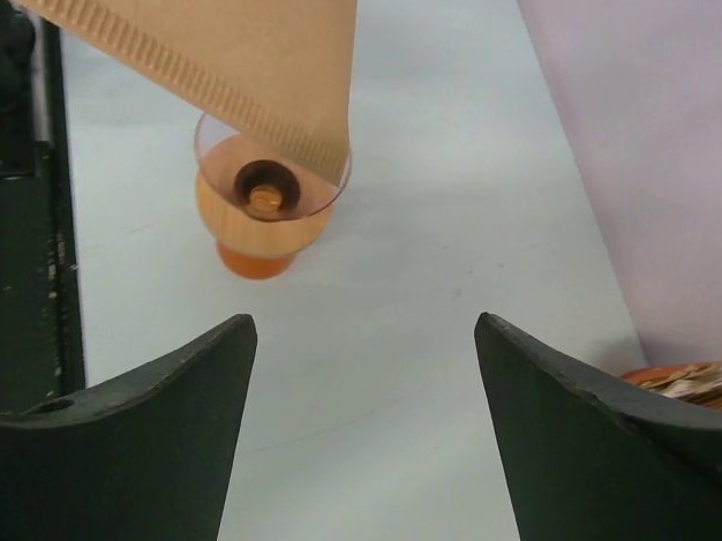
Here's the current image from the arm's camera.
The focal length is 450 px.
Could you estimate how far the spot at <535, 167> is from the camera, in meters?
Close to 0.686 m.

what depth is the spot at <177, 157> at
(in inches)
That's 21.0 in.

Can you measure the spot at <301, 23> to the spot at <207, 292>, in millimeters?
428 mm or so.

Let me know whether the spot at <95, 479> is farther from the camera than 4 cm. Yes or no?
yes

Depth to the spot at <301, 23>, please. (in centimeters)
That's 10.8 cm.

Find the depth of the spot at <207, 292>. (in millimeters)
The depth is 498 mm.

